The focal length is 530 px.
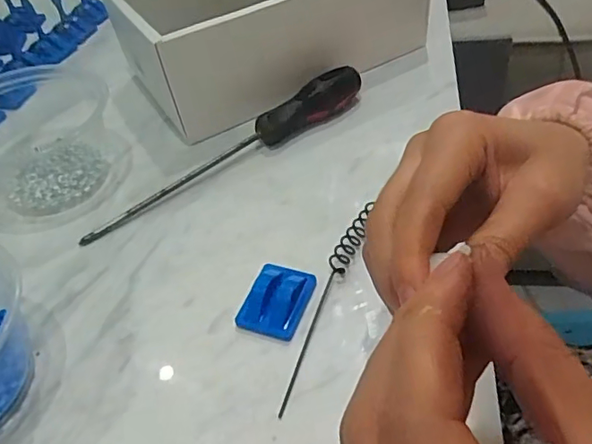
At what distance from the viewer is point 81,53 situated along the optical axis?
530 millimetres

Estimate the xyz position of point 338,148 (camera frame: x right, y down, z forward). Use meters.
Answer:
(0.034, -0.056, 0.401)

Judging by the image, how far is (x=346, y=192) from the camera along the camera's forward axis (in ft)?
1.209

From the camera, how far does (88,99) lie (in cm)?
47.3

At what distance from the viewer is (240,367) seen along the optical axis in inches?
11.30

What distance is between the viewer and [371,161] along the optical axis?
385 mm

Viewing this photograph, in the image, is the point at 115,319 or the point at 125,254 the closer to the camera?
the point at 115,319

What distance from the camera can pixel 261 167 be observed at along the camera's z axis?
39.4cm

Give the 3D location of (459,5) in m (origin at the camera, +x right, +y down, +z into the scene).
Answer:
(0.215, -0.283, 0.681)

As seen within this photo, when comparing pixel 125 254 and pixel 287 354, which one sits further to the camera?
pixel 125 254

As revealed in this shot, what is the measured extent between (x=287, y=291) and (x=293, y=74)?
20.1 centimetres

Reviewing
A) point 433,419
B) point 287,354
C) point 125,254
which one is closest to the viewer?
point 433,419

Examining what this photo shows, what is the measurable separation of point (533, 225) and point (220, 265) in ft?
0.647

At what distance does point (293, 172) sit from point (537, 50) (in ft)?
1.434

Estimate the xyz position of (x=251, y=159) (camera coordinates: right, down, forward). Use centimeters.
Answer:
(-3.3, -4.7, 40.3)

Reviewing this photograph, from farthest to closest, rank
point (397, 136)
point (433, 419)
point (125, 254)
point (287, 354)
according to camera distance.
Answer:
point (397, 136)
point (125, 254)
point (287, 354)
point (433, 419)

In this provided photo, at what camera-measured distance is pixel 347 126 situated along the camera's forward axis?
420 mm

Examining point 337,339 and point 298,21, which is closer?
point 337,339

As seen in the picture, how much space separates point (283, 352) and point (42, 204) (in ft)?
0.687

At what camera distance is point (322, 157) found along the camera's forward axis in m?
0.396

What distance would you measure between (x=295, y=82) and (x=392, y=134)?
0.307ft

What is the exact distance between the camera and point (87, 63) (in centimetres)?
51.7

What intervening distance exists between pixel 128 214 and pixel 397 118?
0.216 m
